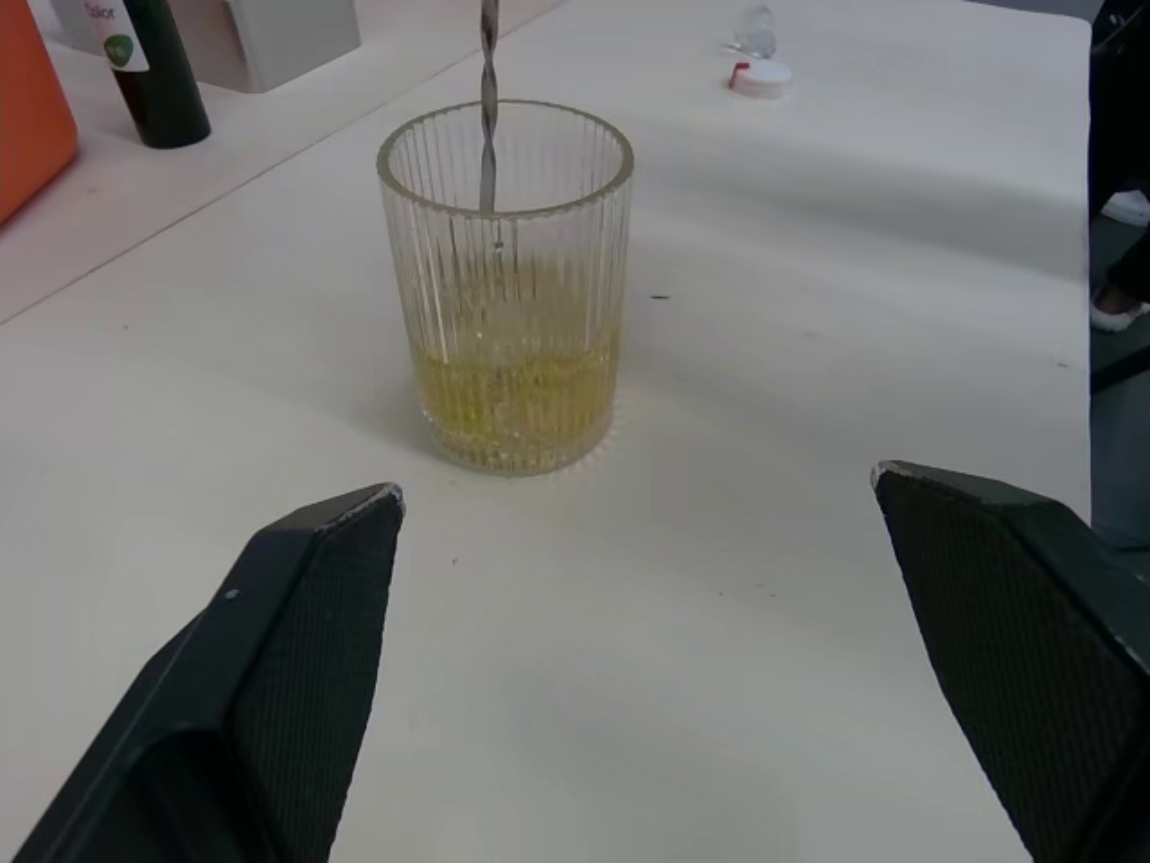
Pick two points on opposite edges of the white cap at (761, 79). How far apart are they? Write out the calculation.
True size ~ 3.6 cm
Edges: (730, 79), (789, 79)
Size in pixels = 789 - 730 = 59 px
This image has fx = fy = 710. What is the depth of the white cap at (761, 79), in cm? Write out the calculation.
Depth = focal length * true size / size in pixels = 710 * 3.6 / 59 = 43.3 cm
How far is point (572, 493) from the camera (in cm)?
22.6
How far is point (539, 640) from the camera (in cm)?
18.9
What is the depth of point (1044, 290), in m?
0.306
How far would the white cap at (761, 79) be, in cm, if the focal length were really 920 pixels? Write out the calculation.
Depth = focal length * true size / size in pixels = 920 * 3.6 / 59 = 56.1 cm
